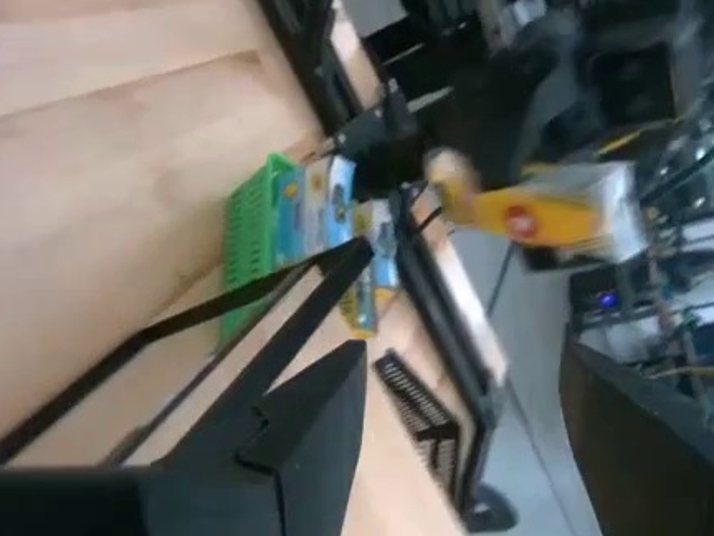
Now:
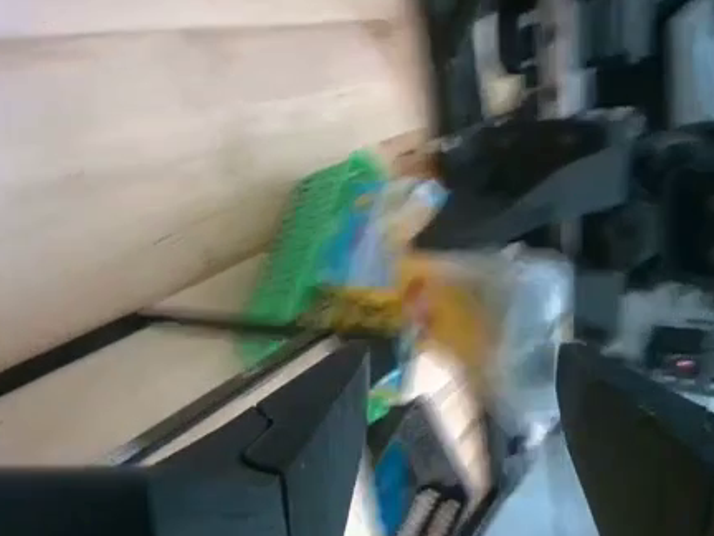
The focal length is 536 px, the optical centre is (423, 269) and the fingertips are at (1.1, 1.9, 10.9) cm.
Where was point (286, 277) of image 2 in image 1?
[252, 268]
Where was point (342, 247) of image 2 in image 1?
[289, 230]
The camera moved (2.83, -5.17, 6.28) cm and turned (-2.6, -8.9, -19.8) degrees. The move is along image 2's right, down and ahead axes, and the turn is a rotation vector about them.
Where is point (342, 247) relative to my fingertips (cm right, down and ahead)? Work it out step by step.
In image 1: (289, 230)
Lens distortion: small
Corrected for the turn = (289, 230) rotated by (2.6, 8.9, 19.8) degrees = (397, 179)
Disparity in y = 179 - 247 = -68 px
Pixels from centre = 179 - 269 = -90 px
Depth = (focal length * move down - pixels from centre * move ahead) / disparity = (536 * (-5.17) - (-90) * 6.28) / (-68) = (-2771.12 - (-565.2)) / (-68) = -2205.92 / (-68) = 32.4 cm
Right of the camera = (x - centre x) * depth / focal length = (342 - 423) * 32.4 / 536 = -4.9 cm
Down from the camera = (y - centre y) * depth / focal length = (247 - 269) * 32.4 / 536 = -1.3 cm
From the fingertips = (right, down, depth) - fingertips = (-4.9, -1.3, 32.4) - (1.1, 1.9, 10.9) = (-6.0, -3.2, 21.5) cm
Is that point where the fingertips would close? no
